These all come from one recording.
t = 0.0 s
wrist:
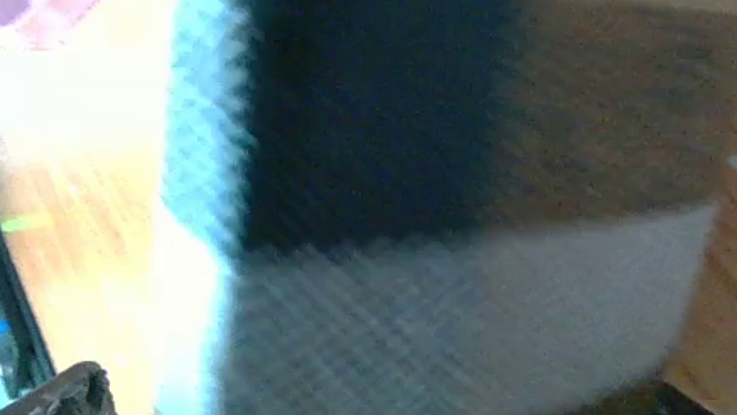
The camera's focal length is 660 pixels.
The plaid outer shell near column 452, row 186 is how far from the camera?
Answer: 60 millimetres.
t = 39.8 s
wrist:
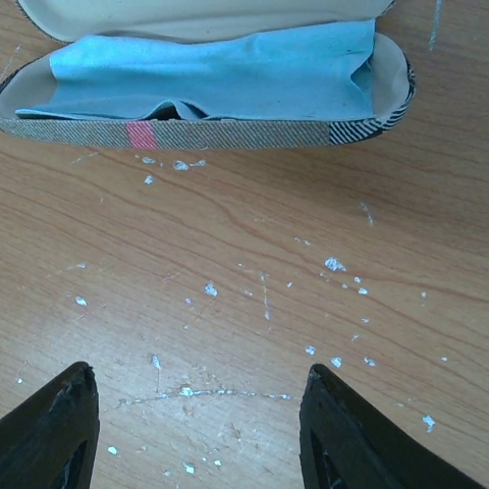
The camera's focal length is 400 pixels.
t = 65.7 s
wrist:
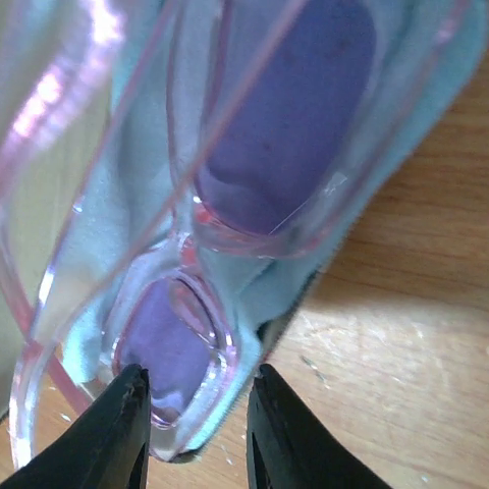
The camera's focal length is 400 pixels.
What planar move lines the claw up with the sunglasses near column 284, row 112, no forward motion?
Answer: 18 millimetres to the right, 58 millimetres up.
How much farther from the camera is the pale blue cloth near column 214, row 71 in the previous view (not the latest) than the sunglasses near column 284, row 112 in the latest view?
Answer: 82 millimetres.
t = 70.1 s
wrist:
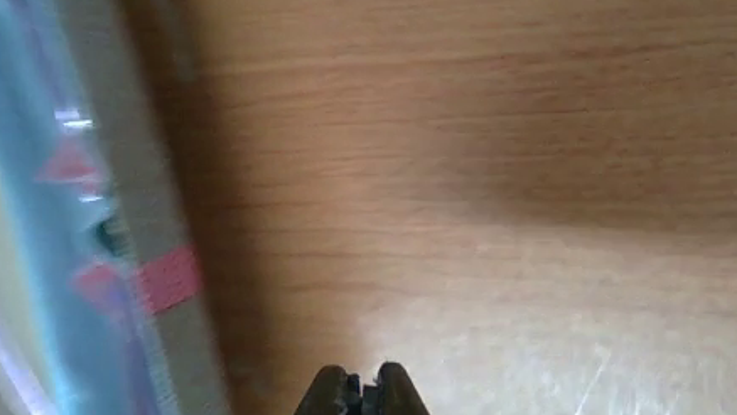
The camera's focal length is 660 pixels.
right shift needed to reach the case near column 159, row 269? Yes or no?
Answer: No.
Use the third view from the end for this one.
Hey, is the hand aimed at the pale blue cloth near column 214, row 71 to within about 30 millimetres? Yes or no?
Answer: No.
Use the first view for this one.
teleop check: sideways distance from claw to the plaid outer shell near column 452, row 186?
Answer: 8 millimetres to the right.
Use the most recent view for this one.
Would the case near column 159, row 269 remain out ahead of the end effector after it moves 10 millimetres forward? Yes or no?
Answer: Yes.
